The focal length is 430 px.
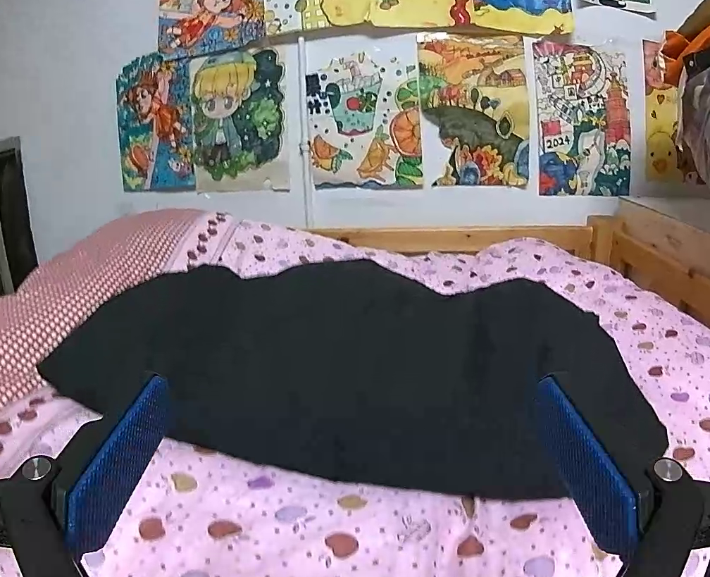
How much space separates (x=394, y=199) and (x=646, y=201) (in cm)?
61.0

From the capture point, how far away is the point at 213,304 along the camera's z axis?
41.8cm

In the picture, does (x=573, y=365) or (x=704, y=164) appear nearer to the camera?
(x=573, y=365)

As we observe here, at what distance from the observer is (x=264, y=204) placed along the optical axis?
3.426 feet

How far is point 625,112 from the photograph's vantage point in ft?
2.791

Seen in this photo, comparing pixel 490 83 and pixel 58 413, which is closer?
pixel 58 413

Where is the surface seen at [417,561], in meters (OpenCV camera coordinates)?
(0.035, 0.156, 0.209)

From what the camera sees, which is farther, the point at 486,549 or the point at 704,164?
the point at 704,164

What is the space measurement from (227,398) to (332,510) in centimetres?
11.4

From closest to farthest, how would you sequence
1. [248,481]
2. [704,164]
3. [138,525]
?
[138,525] → [248,481] → [704,164]

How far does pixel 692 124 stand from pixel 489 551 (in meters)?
0.660

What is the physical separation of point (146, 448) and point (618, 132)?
3.683ft

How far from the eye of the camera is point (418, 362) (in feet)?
1.094

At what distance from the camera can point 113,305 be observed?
41.0 centimetres

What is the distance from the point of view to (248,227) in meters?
0.781

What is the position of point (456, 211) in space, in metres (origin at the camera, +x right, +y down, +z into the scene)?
(0.241, -0.180, 0.994)

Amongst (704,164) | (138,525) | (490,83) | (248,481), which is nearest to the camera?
(138,525)

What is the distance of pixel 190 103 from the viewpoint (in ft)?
3.199

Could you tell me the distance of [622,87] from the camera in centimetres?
83.1

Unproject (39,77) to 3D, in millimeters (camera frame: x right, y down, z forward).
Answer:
(-1011, -646, 989)

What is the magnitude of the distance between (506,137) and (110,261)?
0.854 m

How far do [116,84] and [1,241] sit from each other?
2.236 ft

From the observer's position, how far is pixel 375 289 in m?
0.451
